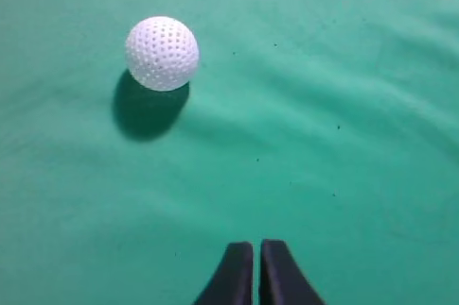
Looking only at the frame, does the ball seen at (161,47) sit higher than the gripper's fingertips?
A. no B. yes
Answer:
B
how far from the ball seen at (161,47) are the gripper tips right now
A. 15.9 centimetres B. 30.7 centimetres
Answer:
A
